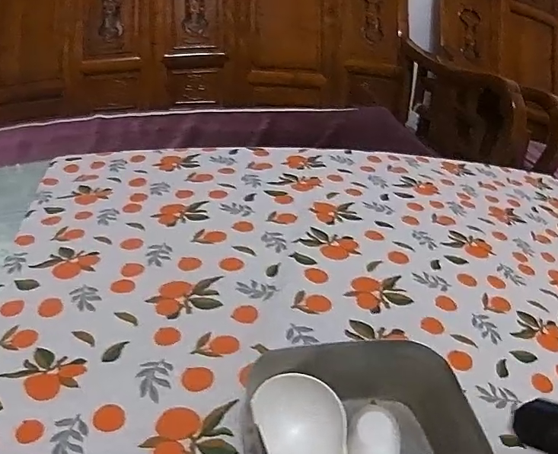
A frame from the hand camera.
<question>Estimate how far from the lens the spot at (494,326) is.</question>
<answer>378mm</answer>
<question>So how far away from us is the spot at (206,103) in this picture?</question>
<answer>1238mm</answer>
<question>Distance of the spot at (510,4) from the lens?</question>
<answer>1272mm</answer>
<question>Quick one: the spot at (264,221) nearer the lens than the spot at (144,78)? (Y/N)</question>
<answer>Y</answer>
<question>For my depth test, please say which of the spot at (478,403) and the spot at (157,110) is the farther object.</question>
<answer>the spot at (157,110)</answer>
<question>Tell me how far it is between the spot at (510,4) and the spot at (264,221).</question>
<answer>1331mm</answer>
